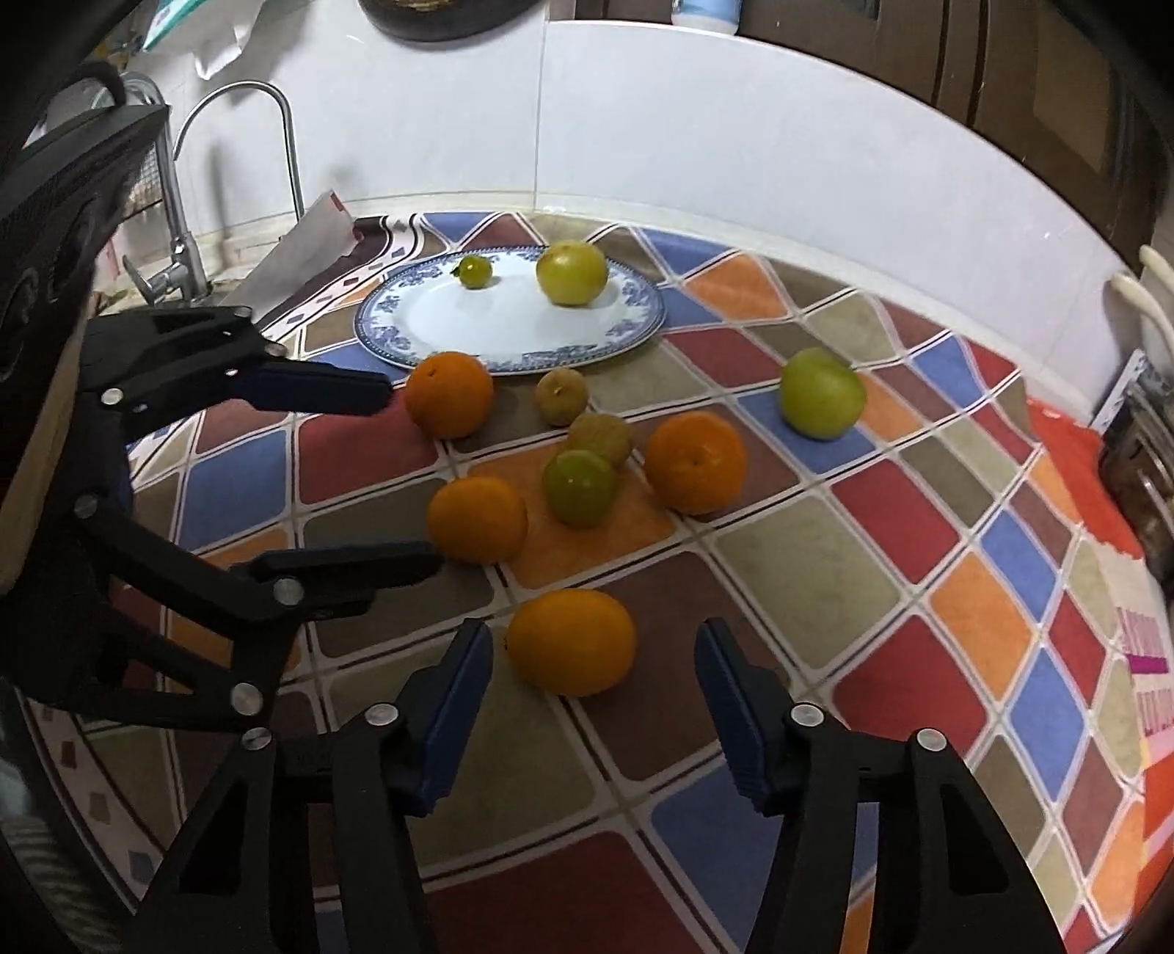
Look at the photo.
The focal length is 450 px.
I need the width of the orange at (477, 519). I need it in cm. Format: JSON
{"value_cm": 3.6}
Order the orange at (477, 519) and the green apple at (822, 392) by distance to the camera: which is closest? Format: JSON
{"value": "orange"}
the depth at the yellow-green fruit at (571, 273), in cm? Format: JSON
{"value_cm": 27.1}
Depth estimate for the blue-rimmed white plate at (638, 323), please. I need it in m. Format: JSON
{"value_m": 0.270}
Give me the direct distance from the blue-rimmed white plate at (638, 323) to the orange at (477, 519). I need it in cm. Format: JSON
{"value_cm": 18.5}
